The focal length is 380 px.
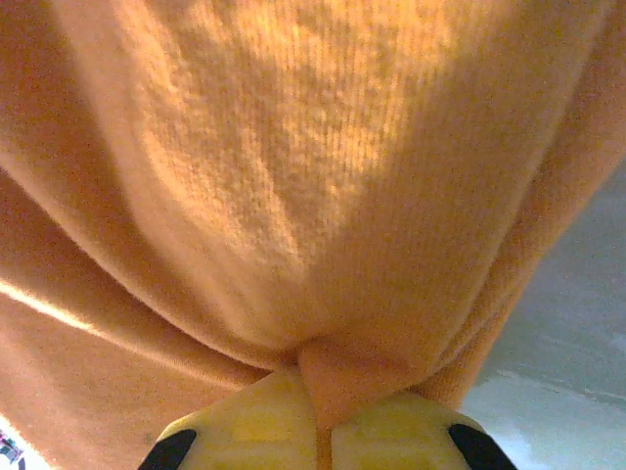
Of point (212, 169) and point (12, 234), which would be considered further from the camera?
point (12, 234)

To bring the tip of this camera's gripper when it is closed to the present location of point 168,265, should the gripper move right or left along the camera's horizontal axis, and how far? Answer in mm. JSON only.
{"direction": "left", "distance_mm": 36}

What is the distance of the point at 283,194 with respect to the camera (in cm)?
6.8

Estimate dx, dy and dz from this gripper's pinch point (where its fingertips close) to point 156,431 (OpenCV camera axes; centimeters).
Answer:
(-5.9, 3.4, 4.3)

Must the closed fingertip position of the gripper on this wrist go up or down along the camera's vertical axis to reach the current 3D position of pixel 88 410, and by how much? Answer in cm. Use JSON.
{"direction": "down", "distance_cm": 2.7}

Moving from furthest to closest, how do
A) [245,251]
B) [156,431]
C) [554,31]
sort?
[156,431], [245,251], [554,31]

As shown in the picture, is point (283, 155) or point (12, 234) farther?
point (12, 234)

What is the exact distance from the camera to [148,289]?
92mm

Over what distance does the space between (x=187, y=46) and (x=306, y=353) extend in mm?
66

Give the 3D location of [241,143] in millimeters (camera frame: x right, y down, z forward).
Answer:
(-13, -16, 66)

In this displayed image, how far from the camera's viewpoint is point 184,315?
0.311 ft

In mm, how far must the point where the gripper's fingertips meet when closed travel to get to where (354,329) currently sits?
20

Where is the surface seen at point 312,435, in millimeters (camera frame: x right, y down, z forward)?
(-1, 33, 63)

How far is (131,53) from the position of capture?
0.209 feet

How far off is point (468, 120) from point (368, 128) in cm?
1.5

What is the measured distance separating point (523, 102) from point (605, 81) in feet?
0.037

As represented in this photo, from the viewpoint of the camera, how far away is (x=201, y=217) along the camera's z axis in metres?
0.075

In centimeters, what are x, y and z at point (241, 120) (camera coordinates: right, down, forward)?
(-1.3, -1.9, 6.4)

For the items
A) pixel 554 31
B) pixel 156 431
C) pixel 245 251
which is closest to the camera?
pixel 554 31

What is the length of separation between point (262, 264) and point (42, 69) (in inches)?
2.21

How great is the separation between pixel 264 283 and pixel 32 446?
0.148m

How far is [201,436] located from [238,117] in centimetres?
5.3

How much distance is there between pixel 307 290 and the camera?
0.257 ft

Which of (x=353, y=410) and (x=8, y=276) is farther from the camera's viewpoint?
(x=8, y=276)

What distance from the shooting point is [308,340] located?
8.8 cm

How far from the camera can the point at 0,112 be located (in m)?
0.073

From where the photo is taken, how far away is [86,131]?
79mm
